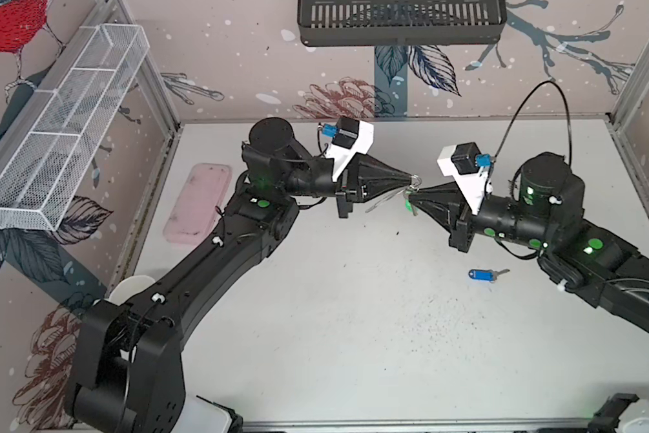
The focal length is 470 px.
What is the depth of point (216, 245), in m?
0.548
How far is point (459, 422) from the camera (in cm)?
80.0
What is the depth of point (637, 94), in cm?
119.7
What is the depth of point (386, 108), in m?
1.276
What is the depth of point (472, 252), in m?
0.650
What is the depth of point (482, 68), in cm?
118.6
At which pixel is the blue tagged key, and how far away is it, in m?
(488, 276), 0.950 m
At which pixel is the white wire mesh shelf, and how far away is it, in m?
(69, 130), 0.804 m
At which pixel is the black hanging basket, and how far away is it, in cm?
(405, 10), 108.8 cm
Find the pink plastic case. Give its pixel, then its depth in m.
(195, 207), 1.070 m
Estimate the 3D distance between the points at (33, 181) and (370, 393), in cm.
64.7
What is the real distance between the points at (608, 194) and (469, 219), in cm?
65.3
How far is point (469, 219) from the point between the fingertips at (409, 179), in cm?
10.7
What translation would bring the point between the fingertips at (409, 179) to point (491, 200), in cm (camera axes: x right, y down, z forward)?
10.6, 2.7, -4.4
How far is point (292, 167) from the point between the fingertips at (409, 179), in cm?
16.6
